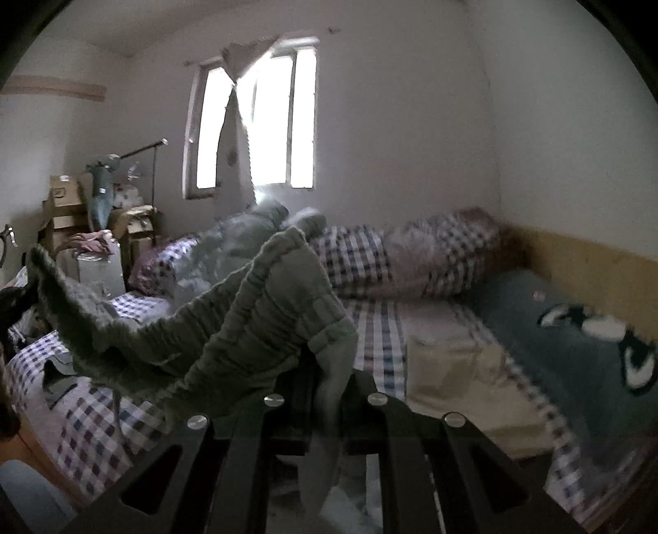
1. What distance is the surface at (504, 152) from the camera at?
about 107 centimetres
2. What distance is the surface at (391, 223) from the camera at?
about 138 centimetres
3. What distance is the surface at (404, 387) from the camera at?
about 51 centimetres
4. What distance is the surface at (390, 189) from the camera at?
about 133 centimetres
5. What distance is the surface at (361, 161) from the camera at?
about 131 centimetres
6. What distance is the surface at (483, 300) from the camera at?
about 88 centimetres
7. Depth estimate for the surface at (391, 157), please.
about 128 centimetres
8. How far are the surface at (504, 152) and the surface at (361, 161) from each other?
about 90 centimetres
